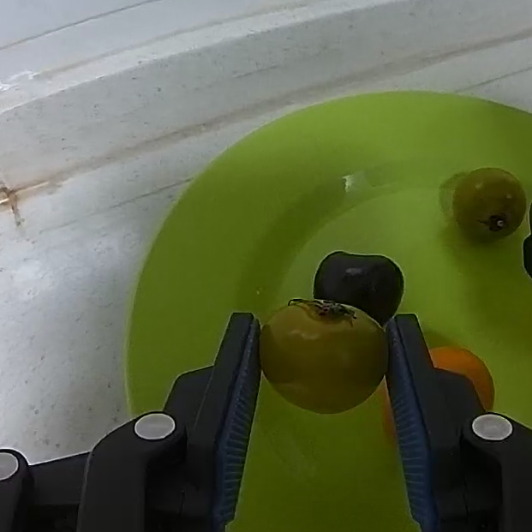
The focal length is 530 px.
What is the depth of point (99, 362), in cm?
16.1
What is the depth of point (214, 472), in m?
0.070
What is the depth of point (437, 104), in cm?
22.7
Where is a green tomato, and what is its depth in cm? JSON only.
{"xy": [321, 354], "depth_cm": 10.6}
